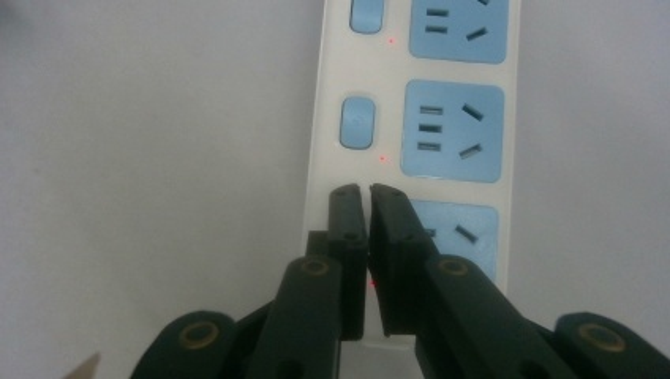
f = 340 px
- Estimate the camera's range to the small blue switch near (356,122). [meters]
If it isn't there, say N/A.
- around 0.121 m
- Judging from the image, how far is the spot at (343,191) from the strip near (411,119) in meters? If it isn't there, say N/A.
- around 0.039 m
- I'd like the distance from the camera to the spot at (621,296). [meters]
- around 0.142 m
